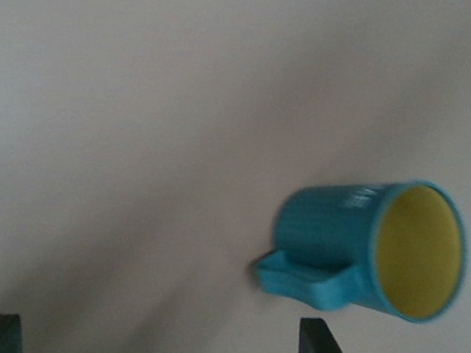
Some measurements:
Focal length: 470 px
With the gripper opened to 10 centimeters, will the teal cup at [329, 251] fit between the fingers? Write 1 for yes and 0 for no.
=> 1
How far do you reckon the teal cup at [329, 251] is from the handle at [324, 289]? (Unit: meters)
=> 0.030
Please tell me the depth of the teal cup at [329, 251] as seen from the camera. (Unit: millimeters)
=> 288
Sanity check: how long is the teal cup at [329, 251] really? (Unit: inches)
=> 4.8
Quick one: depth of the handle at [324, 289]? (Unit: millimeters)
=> 265
